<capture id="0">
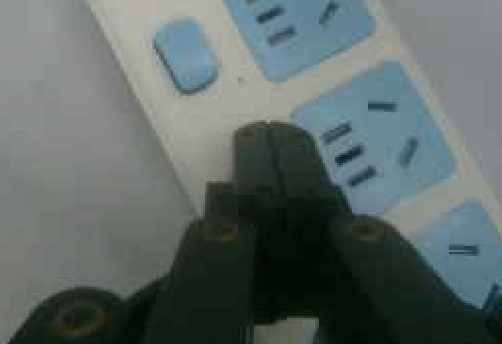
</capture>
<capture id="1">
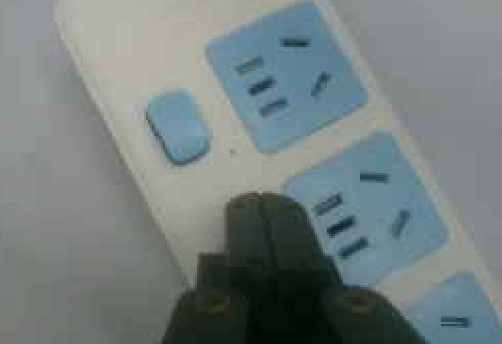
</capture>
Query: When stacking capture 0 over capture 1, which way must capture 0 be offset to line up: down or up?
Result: down
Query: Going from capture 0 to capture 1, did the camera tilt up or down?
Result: up
